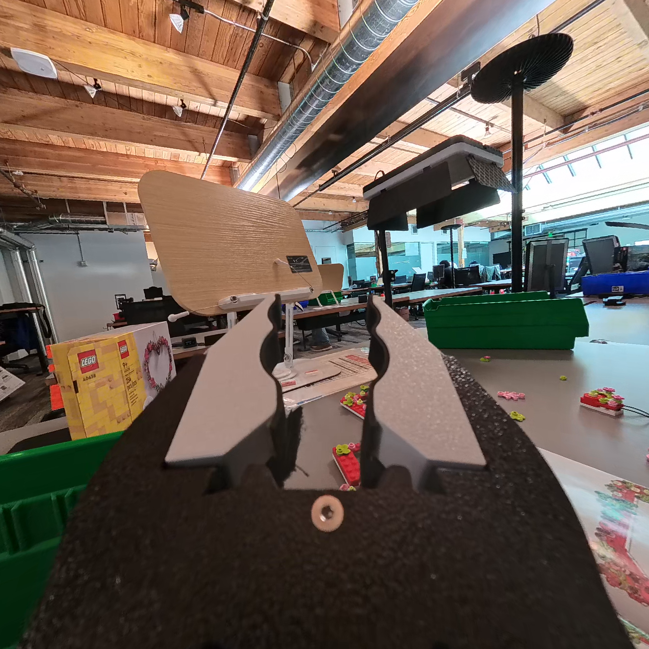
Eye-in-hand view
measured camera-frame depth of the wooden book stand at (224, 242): 468mm
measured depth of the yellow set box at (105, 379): 287mm
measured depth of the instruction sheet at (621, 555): 155mm
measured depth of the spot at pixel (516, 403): 350mm
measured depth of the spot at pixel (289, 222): 614mm
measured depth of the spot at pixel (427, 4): 1970mm
